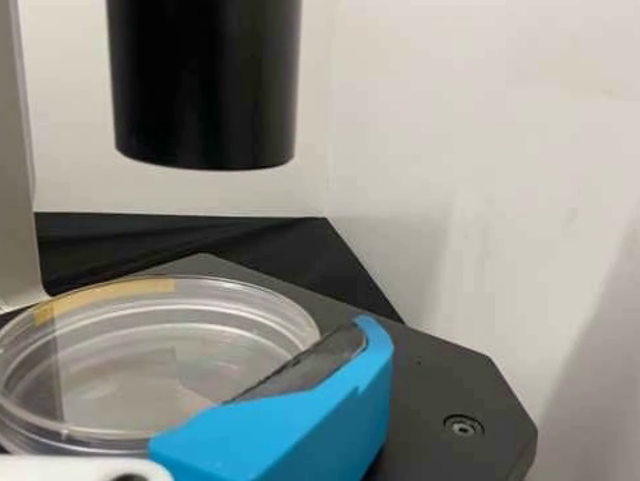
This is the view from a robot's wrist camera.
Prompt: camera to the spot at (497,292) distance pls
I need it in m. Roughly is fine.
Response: around 0.49 m

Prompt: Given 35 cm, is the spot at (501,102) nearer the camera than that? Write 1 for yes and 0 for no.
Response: 0

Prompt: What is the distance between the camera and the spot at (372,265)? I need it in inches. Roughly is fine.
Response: around 31 in

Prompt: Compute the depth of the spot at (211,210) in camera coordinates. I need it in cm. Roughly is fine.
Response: around 94 cm

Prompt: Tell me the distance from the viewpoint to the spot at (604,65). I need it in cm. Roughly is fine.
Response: around 37 cm

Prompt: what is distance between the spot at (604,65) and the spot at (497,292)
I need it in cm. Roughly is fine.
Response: around 20 cm

